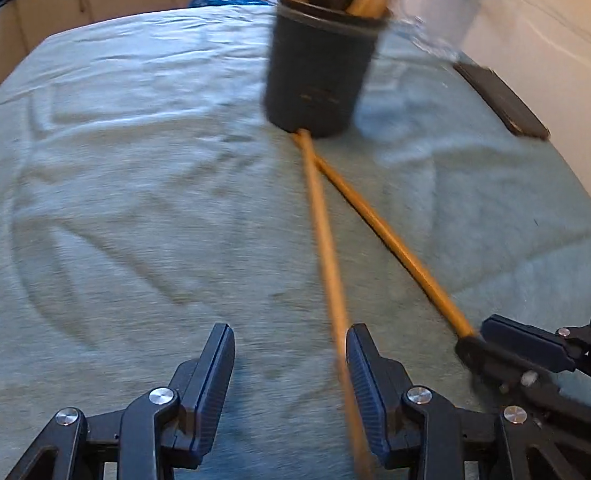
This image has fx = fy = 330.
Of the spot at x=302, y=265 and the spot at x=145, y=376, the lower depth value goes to the spot at x=145, y=376.
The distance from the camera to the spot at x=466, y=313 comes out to 16.8 cm.
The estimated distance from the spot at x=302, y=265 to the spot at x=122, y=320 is 9.7 cm.
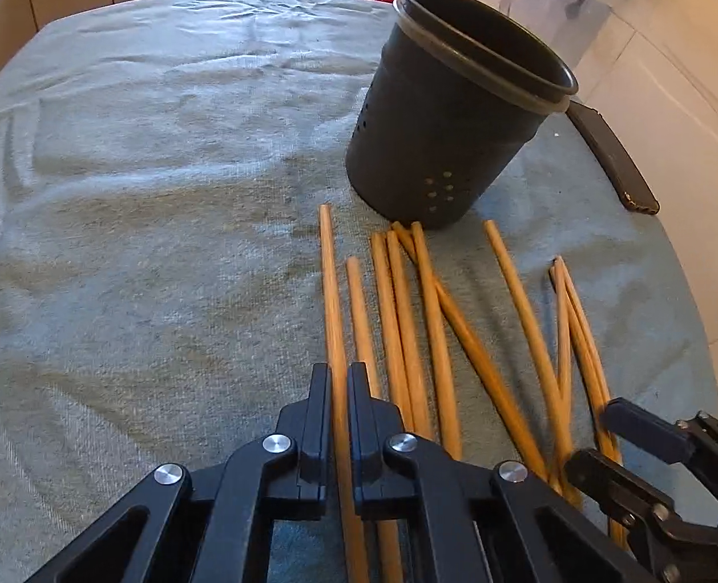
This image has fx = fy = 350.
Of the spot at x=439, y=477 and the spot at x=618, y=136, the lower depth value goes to the spot at x=439, y=477.
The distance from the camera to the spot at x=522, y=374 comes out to 15.6 cm.
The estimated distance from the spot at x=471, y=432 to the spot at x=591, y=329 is 11.1 cm.
